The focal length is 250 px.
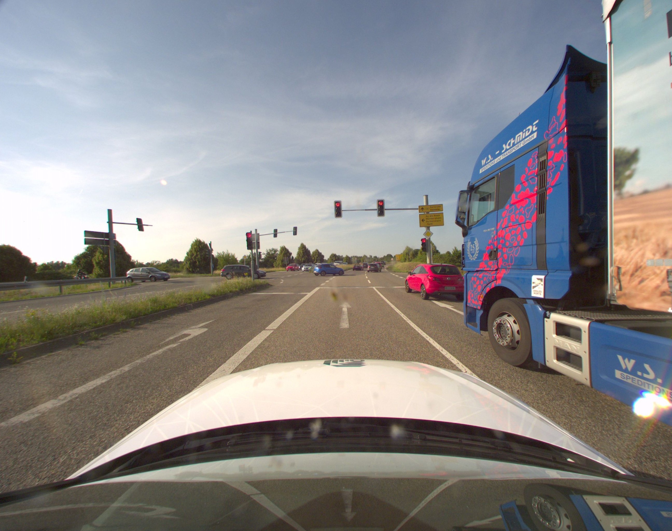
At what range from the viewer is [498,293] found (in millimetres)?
4454

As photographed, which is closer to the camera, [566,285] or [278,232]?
[566,285]

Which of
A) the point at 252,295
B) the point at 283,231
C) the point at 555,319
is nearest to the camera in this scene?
the point at 555,319

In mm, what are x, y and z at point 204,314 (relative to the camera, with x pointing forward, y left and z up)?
(7842, 4262, -1542)

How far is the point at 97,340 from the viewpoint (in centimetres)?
517

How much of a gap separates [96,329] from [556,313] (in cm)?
840

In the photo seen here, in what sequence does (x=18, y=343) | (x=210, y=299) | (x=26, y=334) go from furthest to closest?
1. (x=210, y=299)
2. (x=26, y=334)
3. (x=18, y=343)

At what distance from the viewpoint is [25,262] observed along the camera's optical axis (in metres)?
45.3

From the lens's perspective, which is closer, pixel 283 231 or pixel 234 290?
pixel 234 290

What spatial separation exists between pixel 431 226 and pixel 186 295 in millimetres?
18301

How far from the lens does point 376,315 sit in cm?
736

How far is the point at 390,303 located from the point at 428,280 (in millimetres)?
1859

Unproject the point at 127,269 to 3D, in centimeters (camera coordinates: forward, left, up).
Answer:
(4849, 4104, -104)

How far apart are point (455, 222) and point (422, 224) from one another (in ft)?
55.8

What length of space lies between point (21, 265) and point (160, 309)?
208 ft

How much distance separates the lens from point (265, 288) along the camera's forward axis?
15.8 metres

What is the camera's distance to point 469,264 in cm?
481

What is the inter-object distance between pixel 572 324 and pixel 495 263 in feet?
4.94

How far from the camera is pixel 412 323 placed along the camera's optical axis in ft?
20.2

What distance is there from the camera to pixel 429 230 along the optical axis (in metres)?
21.2

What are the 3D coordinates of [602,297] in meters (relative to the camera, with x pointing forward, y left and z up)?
(2.28, -2.38, -0.30)

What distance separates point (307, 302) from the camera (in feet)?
33.0

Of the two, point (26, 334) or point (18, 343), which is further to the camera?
point (26, 334)
